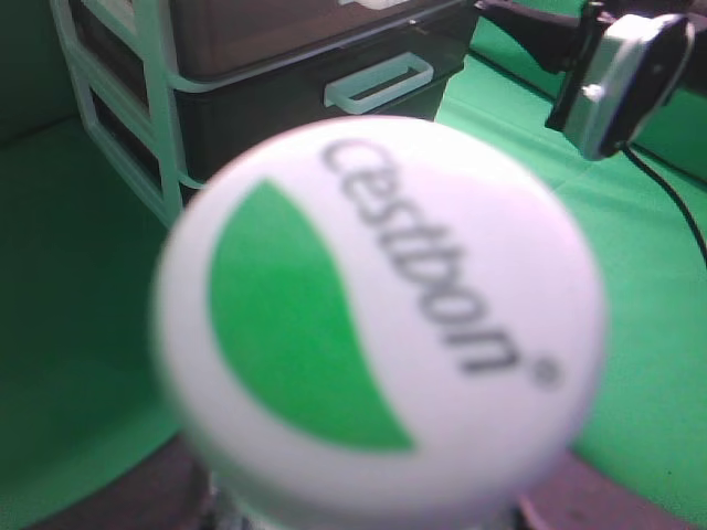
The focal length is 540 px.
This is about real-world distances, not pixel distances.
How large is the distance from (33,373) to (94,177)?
21.6 centimetres

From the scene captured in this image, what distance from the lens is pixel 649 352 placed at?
0.518 meters

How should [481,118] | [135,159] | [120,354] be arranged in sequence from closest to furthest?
1. [120,354]
2. [135,159]
3. [481,118]

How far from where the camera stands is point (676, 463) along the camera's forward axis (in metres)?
0.451

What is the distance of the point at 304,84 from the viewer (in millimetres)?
438

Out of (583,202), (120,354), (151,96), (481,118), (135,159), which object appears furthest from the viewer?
(481,118)

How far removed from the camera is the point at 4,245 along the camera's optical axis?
1.590 feet

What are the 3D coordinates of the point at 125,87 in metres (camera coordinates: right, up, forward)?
(-0.196, 0.137, 0.471)

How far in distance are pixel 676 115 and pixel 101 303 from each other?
2.188 ft

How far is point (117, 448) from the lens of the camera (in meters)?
0.393

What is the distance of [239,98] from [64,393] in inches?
10.10

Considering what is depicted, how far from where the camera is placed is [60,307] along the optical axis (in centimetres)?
45.6

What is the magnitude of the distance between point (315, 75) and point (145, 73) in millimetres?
129

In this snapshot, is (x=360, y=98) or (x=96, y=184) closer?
(x=360, y=98)

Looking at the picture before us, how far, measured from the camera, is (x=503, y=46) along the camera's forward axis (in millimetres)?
777

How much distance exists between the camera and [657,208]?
652 mm

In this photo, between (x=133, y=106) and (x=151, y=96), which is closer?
(x=151, y=96)

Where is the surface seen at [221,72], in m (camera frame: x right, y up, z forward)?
(-0.091, 0.120, 0.376)

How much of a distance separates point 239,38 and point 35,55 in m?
0.275

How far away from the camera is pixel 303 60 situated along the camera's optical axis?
0.420 metres

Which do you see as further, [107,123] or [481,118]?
[481,118]

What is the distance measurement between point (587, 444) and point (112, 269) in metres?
0.432

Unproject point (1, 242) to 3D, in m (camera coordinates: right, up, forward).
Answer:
(-0.312, 0.004, 0.486)
